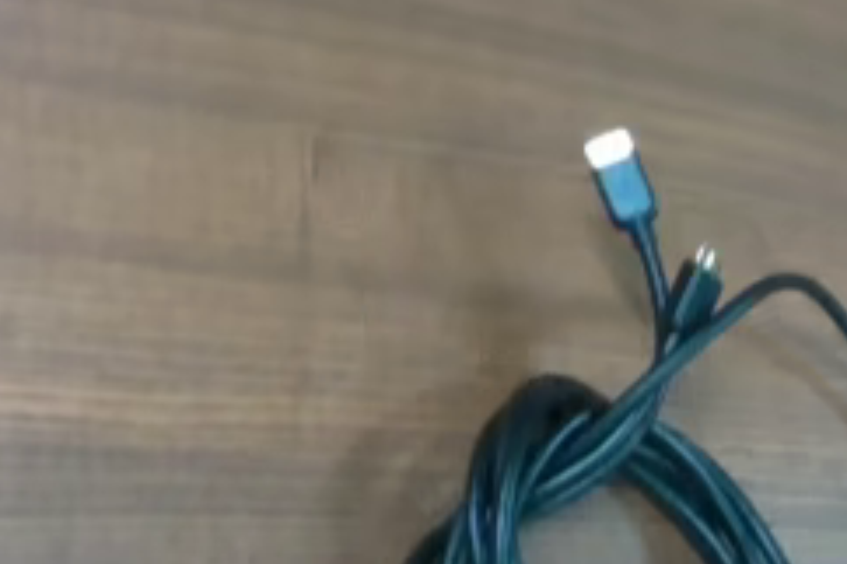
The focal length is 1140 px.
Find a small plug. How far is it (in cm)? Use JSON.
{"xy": [621, 173], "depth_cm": 34.3}
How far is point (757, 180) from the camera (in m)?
0.432
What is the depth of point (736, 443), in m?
0.377
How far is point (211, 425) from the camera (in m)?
0.295
